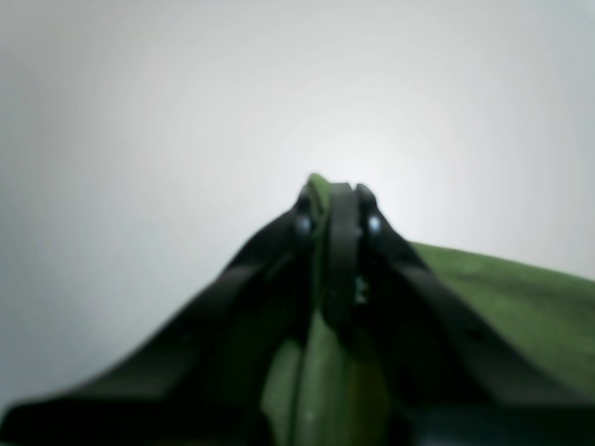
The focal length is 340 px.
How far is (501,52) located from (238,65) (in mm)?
118

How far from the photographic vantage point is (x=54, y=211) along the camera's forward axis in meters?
0.14

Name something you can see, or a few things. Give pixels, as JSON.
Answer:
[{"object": "t-shirt", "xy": [575, 321]}]

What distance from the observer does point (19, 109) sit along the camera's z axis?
150mm

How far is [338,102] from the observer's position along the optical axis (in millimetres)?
142

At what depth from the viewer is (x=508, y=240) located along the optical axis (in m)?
0.12

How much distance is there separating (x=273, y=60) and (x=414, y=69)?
0.204ft

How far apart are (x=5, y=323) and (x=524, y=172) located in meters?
0.20

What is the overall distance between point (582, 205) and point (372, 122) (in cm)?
9.1

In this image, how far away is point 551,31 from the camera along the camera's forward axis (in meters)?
0.15

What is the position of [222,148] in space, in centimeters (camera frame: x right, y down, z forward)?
(-3.0, -3.0, 14.0)

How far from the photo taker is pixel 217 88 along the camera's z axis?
14.7 centimetres

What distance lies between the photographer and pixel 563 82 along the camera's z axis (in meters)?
0.14

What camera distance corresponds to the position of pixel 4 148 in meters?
0.14

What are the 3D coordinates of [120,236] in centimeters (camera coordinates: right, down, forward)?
(-6.6, 0.5, 13.3)
